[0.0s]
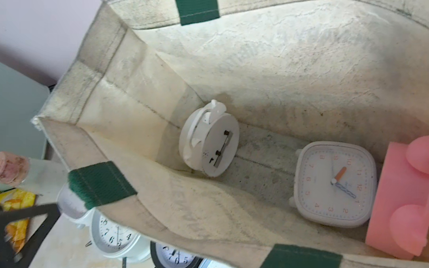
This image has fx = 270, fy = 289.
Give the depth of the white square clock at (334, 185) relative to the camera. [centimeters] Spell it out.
Thirty centimetres.

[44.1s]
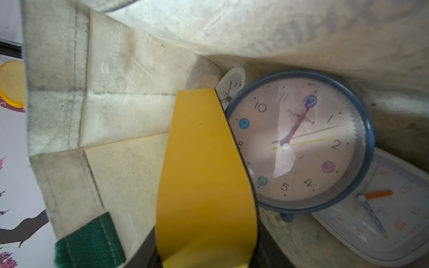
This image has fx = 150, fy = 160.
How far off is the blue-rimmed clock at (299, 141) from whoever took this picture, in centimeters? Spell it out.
Thirteen centimetres.

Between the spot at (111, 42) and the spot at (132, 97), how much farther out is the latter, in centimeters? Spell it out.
Four centimetres.

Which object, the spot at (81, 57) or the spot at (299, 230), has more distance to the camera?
The spot at (299, 230).

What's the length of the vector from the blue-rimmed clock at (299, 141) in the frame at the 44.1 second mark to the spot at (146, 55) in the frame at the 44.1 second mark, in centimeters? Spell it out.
Sixteen centimetres.

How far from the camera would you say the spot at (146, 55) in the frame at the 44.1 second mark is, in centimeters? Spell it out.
Fourteen centimetres.

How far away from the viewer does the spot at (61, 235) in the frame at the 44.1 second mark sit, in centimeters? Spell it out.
Twelve centimetres.

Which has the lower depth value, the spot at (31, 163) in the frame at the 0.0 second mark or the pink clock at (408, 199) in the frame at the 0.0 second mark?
The pink clock at (408, 199) in the frame at the 0.0 second mark.

